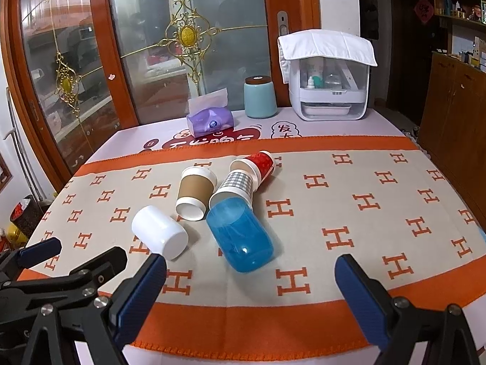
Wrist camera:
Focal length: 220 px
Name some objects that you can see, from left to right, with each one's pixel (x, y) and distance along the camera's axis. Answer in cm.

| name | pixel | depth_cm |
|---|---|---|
| white cup | [162, 235] | 31.2 |
| brown paper cup | [198, 184] | 38.9 |
| purple tissue pack | [208, 121] | 64.4 |
| gray checkered paper cup | [238, 183] | 36.9 |
| blue plastic cup | [242, 240] | 29.6 |
| red paper cup | [259, 165] | 41.5 |
| light blue canister | [260, 102] | 68.3 |
| white cloth | [305, 44] | 50.4 |
| white storage box | [326, 72] | 58.0 |

